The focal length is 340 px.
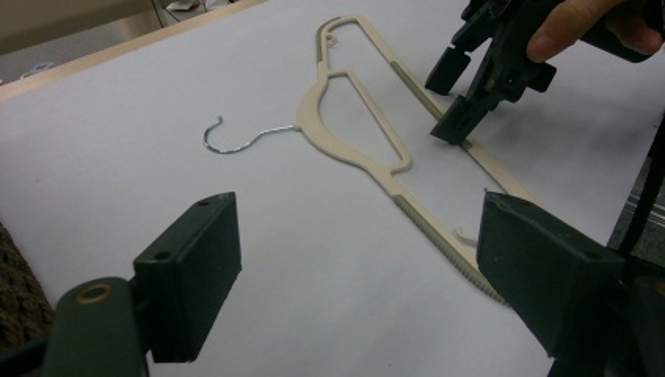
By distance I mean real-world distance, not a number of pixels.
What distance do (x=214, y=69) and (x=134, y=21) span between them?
1.471 metres

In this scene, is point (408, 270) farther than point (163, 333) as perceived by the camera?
Yes

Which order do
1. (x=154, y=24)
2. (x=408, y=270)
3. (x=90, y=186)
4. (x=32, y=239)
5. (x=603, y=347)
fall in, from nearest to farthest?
(x=603, y=347) < (x=408, y=270) < (x=32, y=239) < (x=90, y=186) < (x=154, y=24)

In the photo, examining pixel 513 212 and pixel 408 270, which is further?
pixel 408 270

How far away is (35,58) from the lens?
164.8 cm

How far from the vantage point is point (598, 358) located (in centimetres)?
6.9

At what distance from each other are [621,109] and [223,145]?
0.345 metres

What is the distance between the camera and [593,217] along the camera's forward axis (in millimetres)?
217

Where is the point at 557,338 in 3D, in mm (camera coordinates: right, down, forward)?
(47, 31, 70)

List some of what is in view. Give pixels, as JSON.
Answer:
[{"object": "hanger", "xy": [323, 131]}]

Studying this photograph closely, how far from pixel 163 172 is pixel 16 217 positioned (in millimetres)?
101

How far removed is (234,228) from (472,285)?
0.149m

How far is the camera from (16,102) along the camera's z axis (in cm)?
34.1

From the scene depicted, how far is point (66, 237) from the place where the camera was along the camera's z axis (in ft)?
0.736

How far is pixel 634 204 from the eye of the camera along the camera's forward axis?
23.9cm

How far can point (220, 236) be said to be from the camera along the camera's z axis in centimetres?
8.5

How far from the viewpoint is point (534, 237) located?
0.078 meters

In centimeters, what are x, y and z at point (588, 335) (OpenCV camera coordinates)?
(5.2, 3.0, 6.8)
